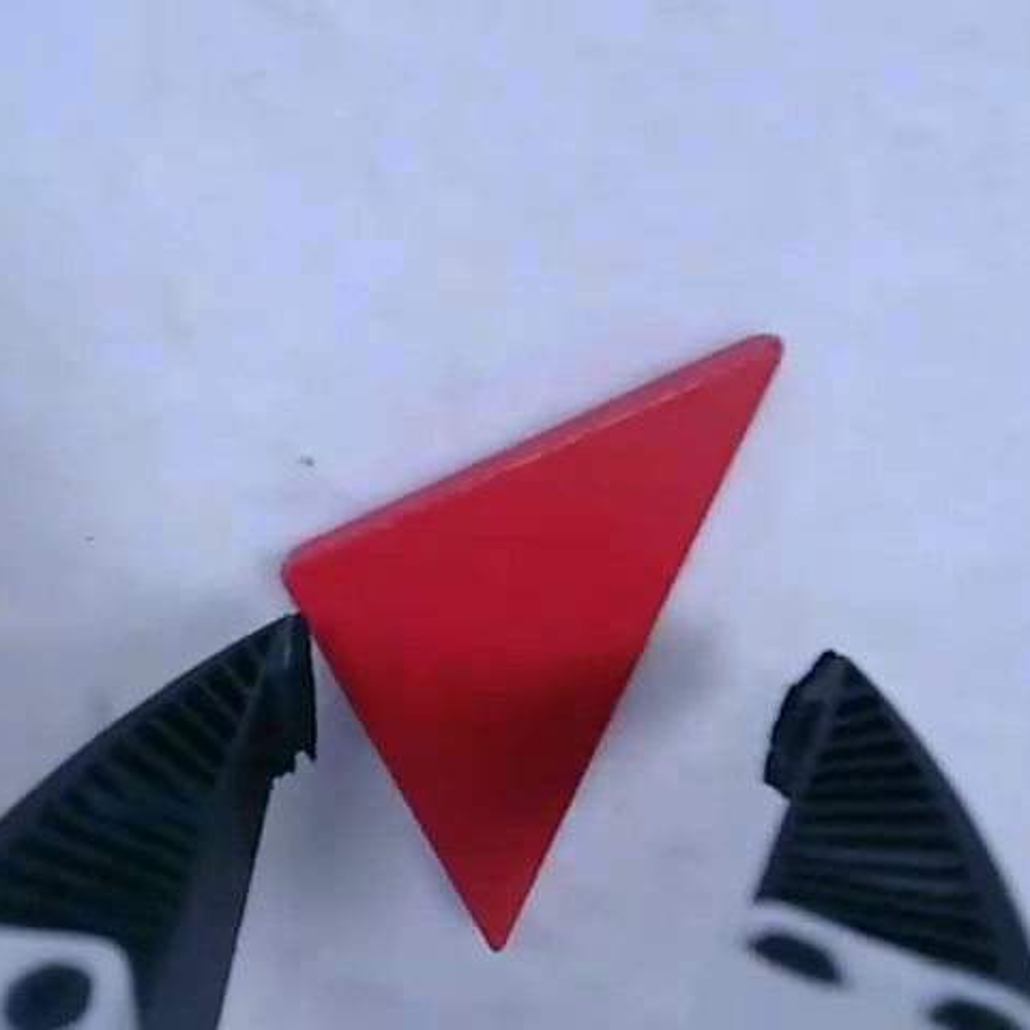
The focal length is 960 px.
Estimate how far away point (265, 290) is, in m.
0.125
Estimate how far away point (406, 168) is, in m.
0.118
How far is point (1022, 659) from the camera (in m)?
0.132
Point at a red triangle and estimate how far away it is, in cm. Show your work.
Pixel: (541, 578)
Endpoints: (362, 515), (644, 648)
Apparent span = √((644 - 362)² + (648 - 515)²) = 312 px
Actual span ≈ 4.1 cm
Distance from the camera = focal length × actual span / apparent span = 960 × 4.1 / 312 = 12.6 cm
